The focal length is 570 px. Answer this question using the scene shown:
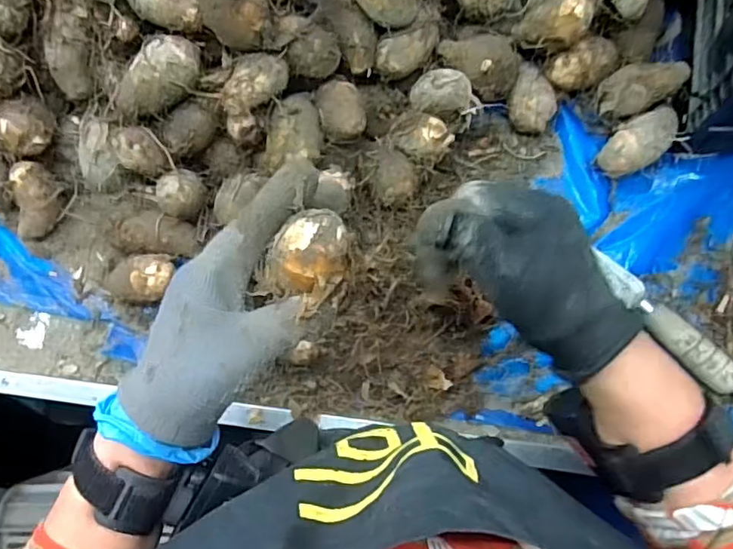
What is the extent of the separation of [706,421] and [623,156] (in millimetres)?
265

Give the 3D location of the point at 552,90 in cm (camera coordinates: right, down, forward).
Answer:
(15.4, -15.3, 51.1)

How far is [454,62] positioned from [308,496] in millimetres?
367

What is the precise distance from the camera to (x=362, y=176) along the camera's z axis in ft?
1.603

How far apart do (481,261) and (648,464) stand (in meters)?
0.139

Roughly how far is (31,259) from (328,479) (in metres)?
0.395

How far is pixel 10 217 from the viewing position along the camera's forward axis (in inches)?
20.17

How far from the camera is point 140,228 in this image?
1.575 feet

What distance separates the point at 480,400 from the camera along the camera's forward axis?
49.6cm

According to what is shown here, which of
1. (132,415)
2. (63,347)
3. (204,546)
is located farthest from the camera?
(63,347)

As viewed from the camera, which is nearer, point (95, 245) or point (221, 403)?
point (221, 403)

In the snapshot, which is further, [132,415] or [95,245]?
[95,245]

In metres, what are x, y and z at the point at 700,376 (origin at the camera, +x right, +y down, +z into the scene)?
(0.263, 0.083, 0.479)

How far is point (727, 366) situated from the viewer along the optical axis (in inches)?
18.69

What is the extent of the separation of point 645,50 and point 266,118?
1.059 feet

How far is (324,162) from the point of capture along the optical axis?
0.473 m

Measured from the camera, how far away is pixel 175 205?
465 mm

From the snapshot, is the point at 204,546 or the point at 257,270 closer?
the point at 204,546

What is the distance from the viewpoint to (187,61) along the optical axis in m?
0.415

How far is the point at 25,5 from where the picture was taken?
1.404 feet

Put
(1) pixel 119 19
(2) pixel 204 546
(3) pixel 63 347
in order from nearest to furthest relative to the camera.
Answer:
(2) pixel 204 546, (1) pixel 119 19, (3) pixel 63 347

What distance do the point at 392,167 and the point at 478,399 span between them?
21.0 centimetres

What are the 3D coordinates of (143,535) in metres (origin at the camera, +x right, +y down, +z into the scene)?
(-0.122, 0.143, 0.292)
